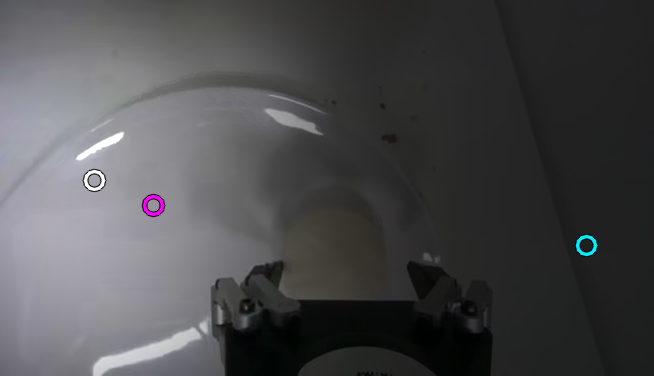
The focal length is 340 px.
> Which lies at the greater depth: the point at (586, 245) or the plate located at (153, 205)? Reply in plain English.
The more distant is the point at (586, 245).
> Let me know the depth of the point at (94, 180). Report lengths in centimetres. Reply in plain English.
The point at (94, 180) sits about 23 centimeters away.
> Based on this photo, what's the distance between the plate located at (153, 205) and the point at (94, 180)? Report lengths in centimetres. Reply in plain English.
They're about 4 centimeters apart.
